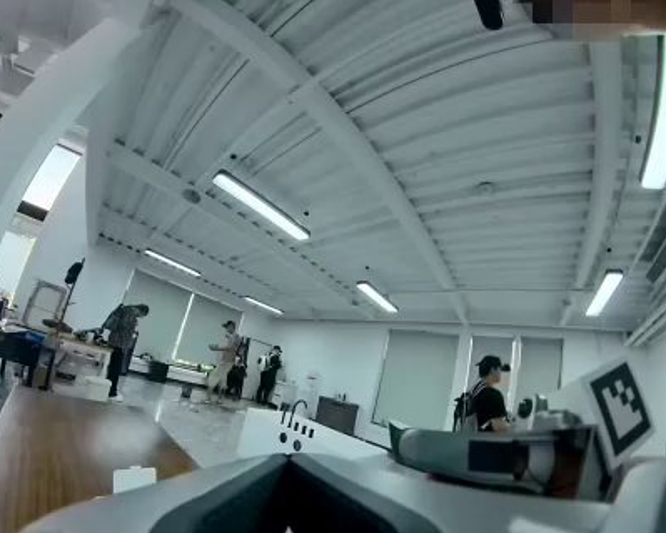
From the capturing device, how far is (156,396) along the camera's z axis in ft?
10.45

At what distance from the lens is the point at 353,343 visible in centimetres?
516.9

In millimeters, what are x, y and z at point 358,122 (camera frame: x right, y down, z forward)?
(217, -1102, 1916)

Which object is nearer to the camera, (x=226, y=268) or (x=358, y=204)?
(x=358, y=204)

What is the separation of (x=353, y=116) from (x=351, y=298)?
341.0 centimetres

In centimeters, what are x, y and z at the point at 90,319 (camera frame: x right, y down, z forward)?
(-493.5, 85.9, 363.4)

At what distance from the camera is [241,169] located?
2486mm

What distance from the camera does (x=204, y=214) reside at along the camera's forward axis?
10.896ft

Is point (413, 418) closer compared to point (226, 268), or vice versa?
point (413, 418)

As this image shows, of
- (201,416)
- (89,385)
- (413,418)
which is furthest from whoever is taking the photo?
(413,418)

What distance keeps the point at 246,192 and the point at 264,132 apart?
0.56m

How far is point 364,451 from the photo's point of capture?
1.85 metres

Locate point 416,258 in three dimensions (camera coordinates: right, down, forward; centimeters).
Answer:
(114.5, -13.3, 353.8)

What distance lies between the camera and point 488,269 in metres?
3.33

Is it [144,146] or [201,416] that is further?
[201,416]

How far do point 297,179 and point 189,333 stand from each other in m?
3.97

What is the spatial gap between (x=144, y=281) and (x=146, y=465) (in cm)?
536.0

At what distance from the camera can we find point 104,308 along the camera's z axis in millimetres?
3881

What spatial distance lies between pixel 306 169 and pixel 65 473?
2.63 metres

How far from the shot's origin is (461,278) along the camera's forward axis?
368.2 centimetres

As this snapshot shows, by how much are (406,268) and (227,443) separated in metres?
3.47

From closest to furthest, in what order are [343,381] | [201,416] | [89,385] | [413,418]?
[89,385] < [201,416] < [413,418] < [343,381]

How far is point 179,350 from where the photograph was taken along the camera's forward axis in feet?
14.35
